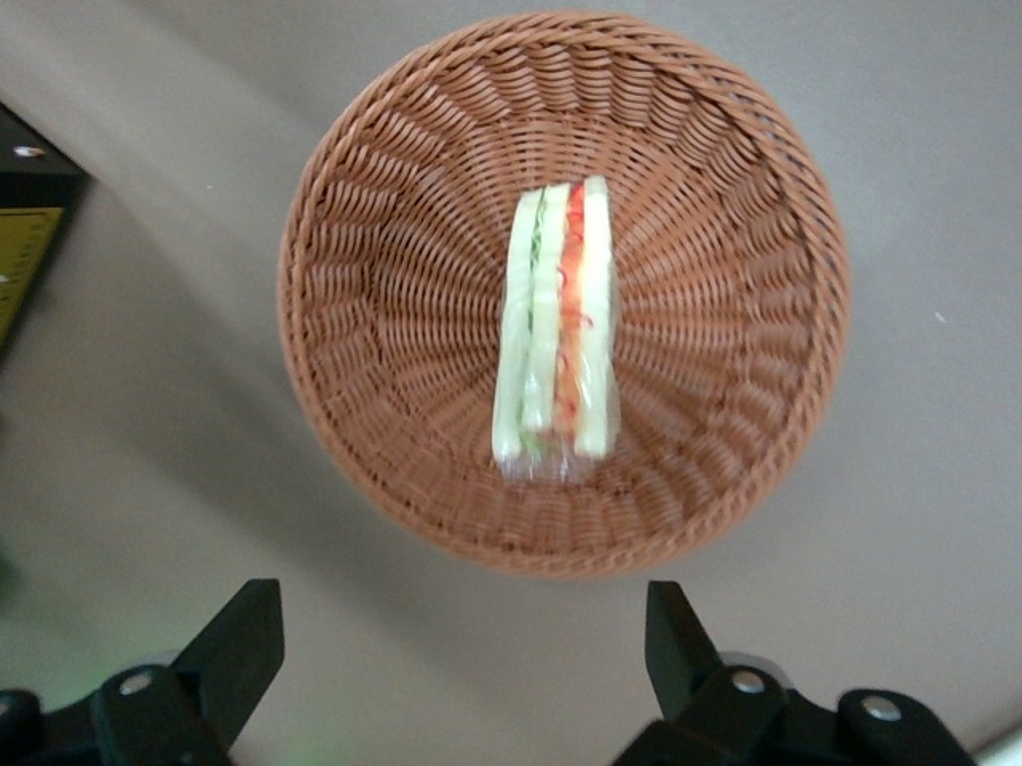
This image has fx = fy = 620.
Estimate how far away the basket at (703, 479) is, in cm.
31.5
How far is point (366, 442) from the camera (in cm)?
37.0
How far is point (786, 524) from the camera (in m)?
0.388
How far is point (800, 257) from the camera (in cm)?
29.6
